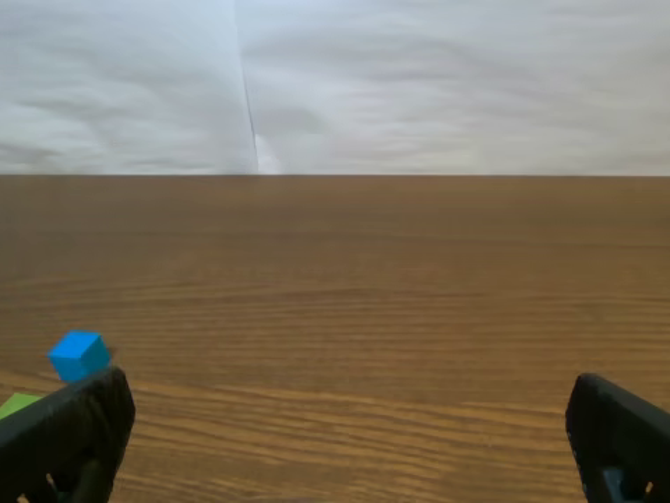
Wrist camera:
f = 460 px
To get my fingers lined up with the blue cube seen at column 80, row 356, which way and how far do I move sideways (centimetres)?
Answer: 19.8 cm left
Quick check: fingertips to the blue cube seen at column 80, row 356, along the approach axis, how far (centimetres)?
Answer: Approx. 18.0 cm
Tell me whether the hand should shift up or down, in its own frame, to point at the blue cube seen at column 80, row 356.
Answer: Down
